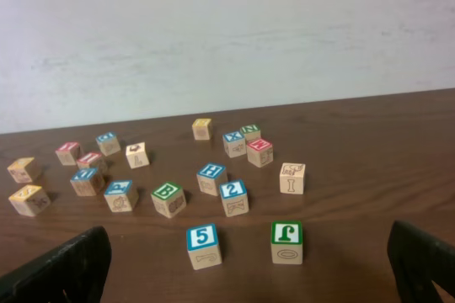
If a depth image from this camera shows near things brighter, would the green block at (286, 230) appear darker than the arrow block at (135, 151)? no
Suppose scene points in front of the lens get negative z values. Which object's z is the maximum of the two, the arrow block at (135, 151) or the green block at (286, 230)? the green block
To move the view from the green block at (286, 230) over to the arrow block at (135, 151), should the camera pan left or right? left
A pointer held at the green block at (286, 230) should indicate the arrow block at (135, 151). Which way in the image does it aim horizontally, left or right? left
